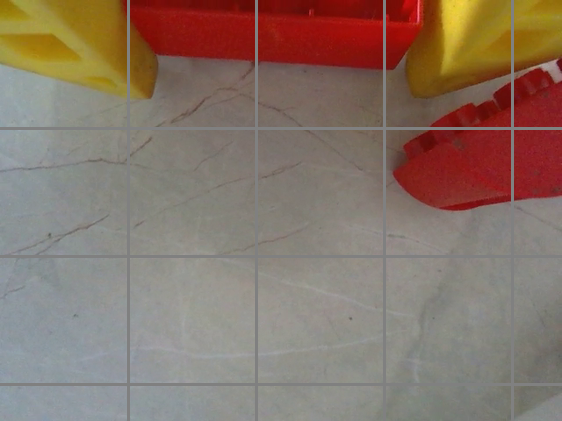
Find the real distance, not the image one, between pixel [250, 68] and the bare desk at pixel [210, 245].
0.050m

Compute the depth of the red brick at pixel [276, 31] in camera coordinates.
0.075m

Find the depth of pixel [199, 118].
0.094m

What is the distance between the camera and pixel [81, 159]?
0.092m

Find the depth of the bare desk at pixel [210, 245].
0.091m

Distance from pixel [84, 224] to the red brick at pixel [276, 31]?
0.069m

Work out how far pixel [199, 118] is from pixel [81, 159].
0.034m

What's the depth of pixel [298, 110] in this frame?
0.094m

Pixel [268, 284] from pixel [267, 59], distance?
0.058m

